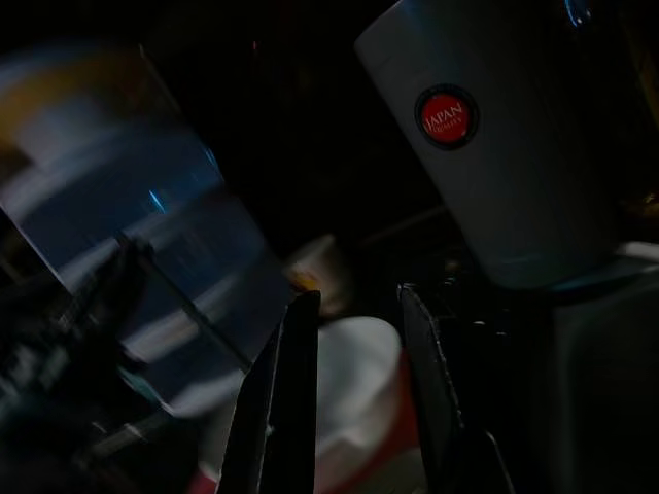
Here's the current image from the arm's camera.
the spot at <533, 242>-the spot at <197, 380> closer to camera - the spot at <533, 242>
the spot at <88, 144> camera range - 43.5 centimetres
the spot at <413, 363> camera range - 9.1 centimetres
the spot at <521, 159> vs the spot at <334, 456> farther - the spot at <521, 159>
the spot at <413, 363> to the spot at <88, 144> dist - 45.8 centimetres
the spot at <552, 96> distance to camera - 28.5 centimetres
